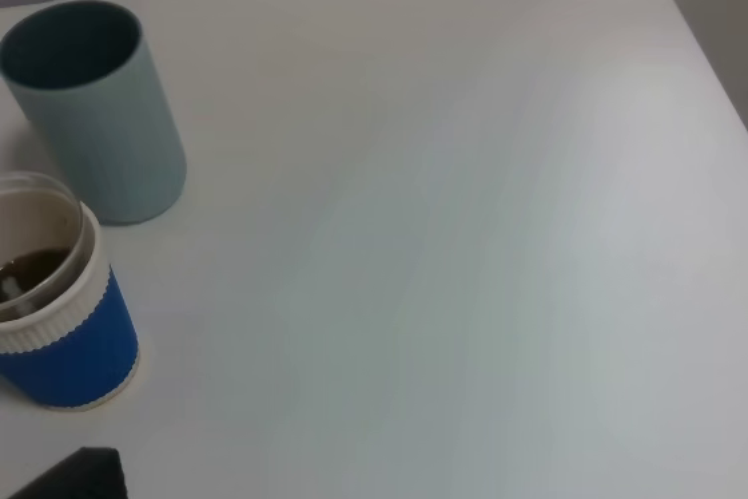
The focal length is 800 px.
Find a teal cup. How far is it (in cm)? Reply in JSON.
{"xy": [94, 113], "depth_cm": 38.8}
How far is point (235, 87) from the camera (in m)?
0.531
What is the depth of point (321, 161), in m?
0.486
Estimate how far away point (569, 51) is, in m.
0.545
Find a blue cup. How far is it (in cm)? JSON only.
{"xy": [54, 315], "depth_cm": 32.1}
